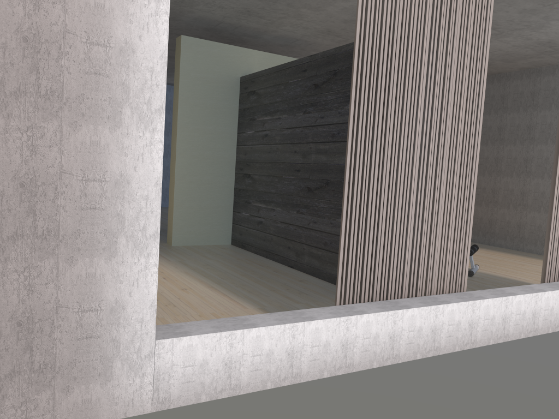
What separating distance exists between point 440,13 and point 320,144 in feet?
6.09

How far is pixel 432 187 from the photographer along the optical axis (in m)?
3.04

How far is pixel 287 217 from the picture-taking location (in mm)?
5097

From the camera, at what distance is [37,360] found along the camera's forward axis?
5.84ft

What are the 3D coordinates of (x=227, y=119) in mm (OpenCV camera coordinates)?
(-650, -1132, 6100)

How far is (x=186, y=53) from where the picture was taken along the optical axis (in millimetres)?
5749

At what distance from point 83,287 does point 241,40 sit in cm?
558

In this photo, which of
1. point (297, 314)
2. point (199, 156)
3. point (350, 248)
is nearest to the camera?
point (297, 314)

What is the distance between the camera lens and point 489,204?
7.87m

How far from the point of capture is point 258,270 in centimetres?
480

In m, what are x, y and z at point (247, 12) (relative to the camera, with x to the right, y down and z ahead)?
(-0.36, -2.24, 5.50)

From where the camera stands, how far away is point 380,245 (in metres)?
2.88

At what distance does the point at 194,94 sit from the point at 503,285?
404cm

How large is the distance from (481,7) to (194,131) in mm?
3641

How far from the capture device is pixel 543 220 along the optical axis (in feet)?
23.3

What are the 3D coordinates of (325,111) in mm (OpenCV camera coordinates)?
(432, -918, 4533)

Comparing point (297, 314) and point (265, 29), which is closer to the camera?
point (297, 314)

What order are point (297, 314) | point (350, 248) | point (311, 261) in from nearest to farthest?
point (297, 314)
point (350, 248)
point (311, 261)

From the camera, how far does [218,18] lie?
19.1ft

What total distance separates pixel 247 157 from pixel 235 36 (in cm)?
182

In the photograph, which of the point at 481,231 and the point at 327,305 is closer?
the point at 327,305

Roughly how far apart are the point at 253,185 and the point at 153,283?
12.6 ft
